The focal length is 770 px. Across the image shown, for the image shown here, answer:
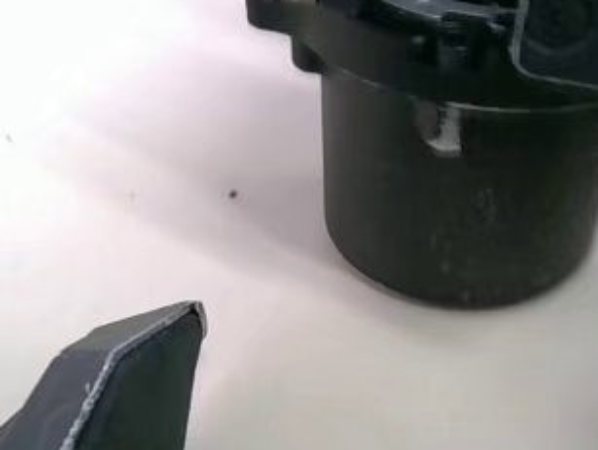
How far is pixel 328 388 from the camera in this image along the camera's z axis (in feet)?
0.354

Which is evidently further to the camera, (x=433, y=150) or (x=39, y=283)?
(x=39, y=283)

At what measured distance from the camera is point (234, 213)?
13.9 cm

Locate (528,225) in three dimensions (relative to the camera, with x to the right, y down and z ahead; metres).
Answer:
(0.033, 0.000, 0.108)

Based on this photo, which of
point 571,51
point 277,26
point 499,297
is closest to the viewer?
point 571,51

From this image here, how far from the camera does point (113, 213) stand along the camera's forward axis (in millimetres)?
141

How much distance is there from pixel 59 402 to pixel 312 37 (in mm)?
48

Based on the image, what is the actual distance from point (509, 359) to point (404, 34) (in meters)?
0.052

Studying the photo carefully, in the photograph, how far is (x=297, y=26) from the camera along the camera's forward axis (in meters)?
0.091

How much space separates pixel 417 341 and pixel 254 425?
2.7 centimetres

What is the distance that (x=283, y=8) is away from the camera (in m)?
0.090

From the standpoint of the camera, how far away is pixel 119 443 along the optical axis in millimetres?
74

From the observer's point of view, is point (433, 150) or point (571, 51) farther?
point (433, 150)

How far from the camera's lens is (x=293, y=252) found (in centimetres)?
13.0

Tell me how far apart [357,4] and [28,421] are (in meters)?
0.051

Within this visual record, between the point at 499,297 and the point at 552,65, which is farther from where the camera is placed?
the point at 499,297

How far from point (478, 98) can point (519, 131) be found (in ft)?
0.037

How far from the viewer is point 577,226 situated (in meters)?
0.114

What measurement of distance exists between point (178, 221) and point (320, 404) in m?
0.047

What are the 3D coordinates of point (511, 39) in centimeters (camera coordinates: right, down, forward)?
(2.1, -1.9, 7.6)

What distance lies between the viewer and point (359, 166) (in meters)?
0.112

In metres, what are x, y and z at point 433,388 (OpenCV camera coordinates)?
(0.019, 0.023, 0.107)

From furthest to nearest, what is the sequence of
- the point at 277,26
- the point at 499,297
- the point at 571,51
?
1. the point at 499,297
2. the point at 277,26
3. the point at 571,51
